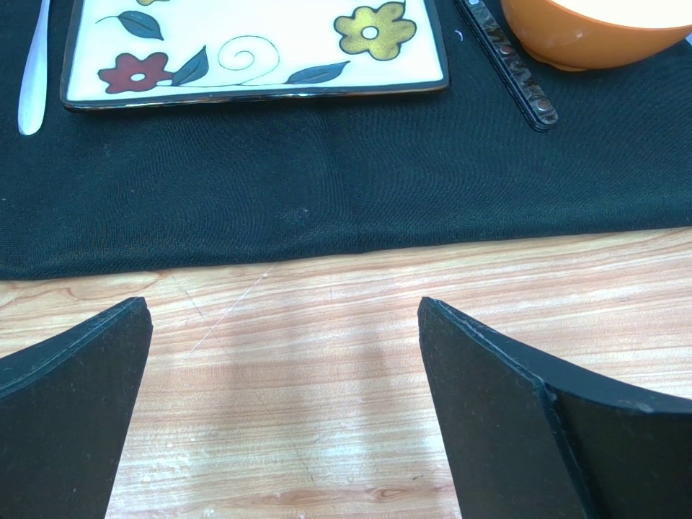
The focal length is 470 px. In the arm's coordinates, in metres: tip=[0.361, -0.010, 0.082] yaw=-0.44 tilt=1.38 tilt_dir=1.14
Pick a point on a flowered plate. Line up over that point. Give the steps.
Flowered plate: pixel (158, 51)
Where the gripper would land: (286, 367)
Error right in the image: about -0.076 m
Error up in the image: about 0.180 m
Image right, in the arm's axes = (cos(yaw), sin(yaw)) = (cos(-0.44), sin(-0.44)) = (0.905, -0.426)
Image up, in the arm's axes = (-sin(yaw), cos(yaw)) = (0.426, 0.905)
Move = error right * image right + error up * image up = -0.076 * (0.905, -0.426) + 0.180 * (0.426, 0.905) = (0.008, 0.195) m
Goal = tip + move = (0.361, -0.010) + (0.008, 0.195) = (0.369, 0.185) m
Length of the move = sqrt(0.008^2 + 0.195^2) = 0.195 m
Lined up to begin with (within 0.02 m)? 0.195 >= 0.02, so no
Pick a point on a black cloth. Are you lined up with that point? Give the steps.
Black cloth: pixel (235, 182)
Where the gripper would land: (286, 367)
Error right in the image: about -0.027 m
Error up in the image: about 0.089 m
Image right, in the arm's axes = (cos(yaw), sin(yaw)) = (cos(-0.44), sin(-0.44)) = (0.905, -0.426)
Image up, in the arm's axes = (-sin(yaw), cos(yaw)) = (0.426, 0.905)
Move = error right * image right + error up * image up = -0.027 * (0.905, -0.426) + 0.089 * (0.426, 0.905) = (0.013, 0.092) m
Goal = tip + move = (0.361, -0.010) + (0.013, 0.092) = (0.374, 0.082) m
Length of the move = sqrt(0.013^2 + 0.092^2) = 0.093 m
Lined up (within 0.02 m)? 0.093 >= 0.02, so no
